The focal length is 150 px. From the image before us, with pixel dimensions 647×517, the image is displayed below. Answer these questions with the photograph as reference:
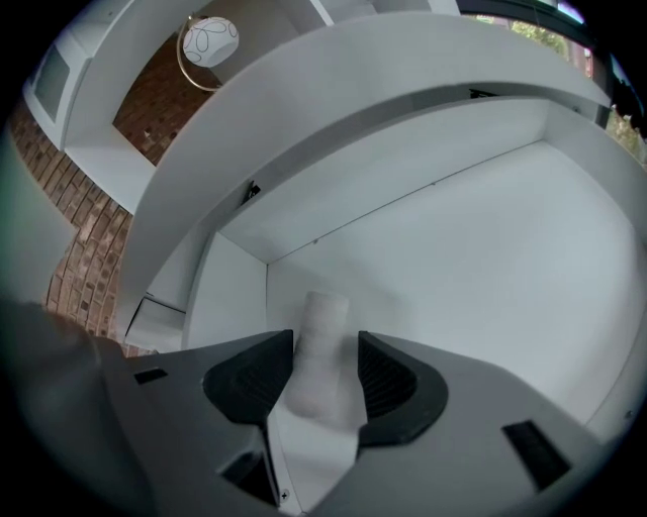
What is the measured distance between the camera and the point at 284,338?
0.09m

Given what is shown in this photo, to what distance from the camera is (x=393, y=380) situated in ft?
0.17

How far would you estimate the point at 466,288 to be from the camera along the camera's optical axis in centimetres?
8.6

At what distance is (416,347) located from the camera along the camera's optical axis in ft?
0.21

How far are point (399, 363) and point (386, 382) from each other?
1.7cm

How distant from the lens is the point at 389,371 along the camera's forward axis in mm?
57

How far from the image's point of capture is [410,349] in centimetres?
6.2

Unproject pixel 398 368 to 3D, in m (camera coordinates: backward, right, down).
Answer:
(-0.052, 0.031, 0.046)

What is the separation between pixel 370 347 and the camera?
3.02 inches

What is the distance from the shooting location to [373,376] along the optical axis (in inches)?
2.78

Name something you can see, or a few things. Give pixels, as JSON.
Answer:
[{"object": "small white cylinder", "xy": [321, 344]}, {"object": "open white drawer", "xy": [475, 264]}]

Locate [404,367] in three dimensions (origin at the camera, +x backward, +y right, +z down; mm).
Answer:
(-49, 32, 44)
